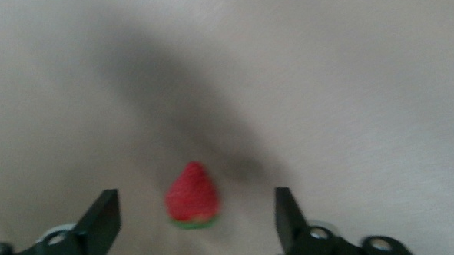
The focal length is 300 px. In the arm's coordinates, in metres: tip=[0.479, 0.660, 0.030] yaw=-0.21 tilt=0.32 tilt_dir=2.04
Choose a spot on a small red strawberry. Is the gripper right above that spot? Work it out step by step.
Small red strawberry: pixel (193, 197)
Where the gripper would land: (210, 185)
Offset right in the picture ~ -0.010 m
Offset up in the picture ~ -0.006 m
Picture right, in the arm's axes = (cos(yaw), sin(yaw)) = (cos(-0.21), sin(-0.21)) = (0.978, -0.208)
Picture up, in the arm's axes = (-sin(yaw), cos(yaw)) = (0.208, 0.978)
Move = offset right * picture right + offset up * picture up = -0.010 * (0.978, -0.208) + (-0.006) * (0.208, 0.978) = (-0.011, -0.004) m
Target = tip + move = (0.479, 0.660) + (-0.011, -0.004) = (0.468, 0.656) m
Length of the move = sqrt((-0.011)**2 + (-0.004)**2) = 0.012 m
Lined up (within 0.02 m)? 0.012 < 0.02, so yes
